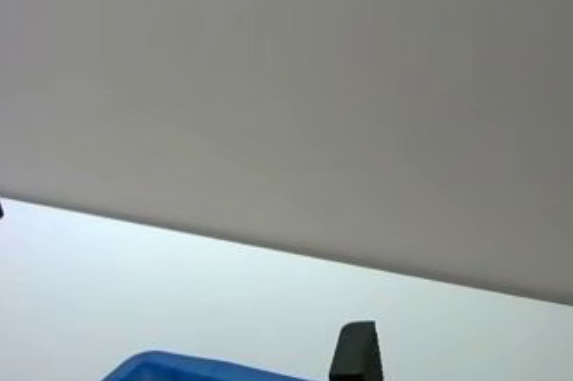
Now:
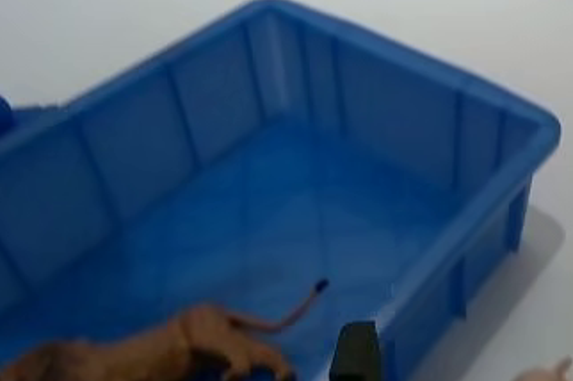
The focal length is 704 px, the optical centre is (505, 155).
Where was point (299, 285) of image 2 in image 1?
out of view
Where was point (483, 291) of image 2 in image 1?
out of view
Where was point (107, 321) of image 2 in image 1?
out of view
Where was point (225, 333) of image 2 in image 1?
out of view
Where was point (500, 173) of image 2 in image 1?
out of view
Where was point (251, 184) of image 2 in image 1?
out of view
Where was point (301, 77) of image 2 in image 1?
out of view
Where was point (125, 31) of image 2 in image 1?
out of view
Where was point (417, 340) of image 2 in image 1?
out of view
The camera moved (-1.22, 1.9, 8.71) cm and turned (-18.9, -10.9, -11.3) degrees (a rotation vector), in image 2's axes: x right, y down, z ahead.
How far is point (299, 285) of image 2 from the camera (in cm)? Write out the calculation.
Match in image 1: out of view, so can't triangulate
Estimated depth ≈ 31.7 cm
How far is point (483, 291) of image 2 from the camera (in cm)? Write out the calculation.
Match in image 1: out of view, so can't triangulate
Estimated depth ≈ 32.8 cm
